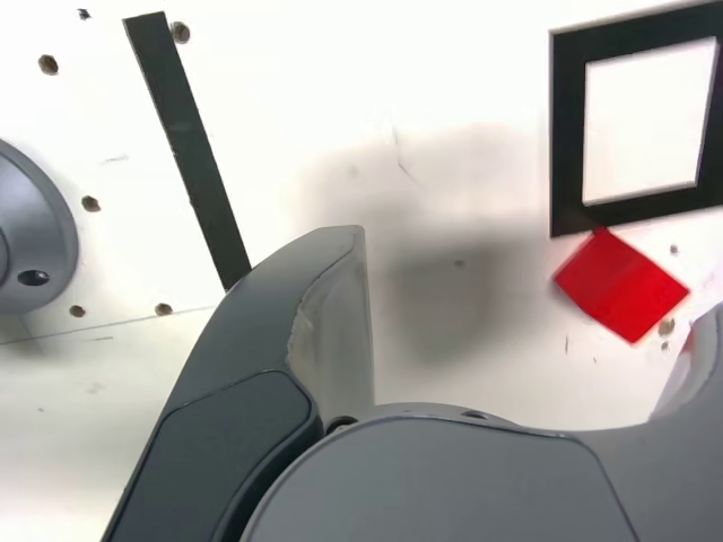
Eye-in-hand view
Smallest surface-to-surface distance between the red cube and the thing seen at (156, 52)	0.176 m
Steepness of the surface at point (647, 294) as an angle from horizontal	4 deg
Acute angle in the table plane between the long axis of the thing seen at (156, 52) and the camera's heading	7 deg
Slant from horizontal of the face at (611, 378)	0 deg
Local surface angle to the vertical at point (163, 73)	90 deg
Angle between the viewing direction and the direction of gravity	26 deg
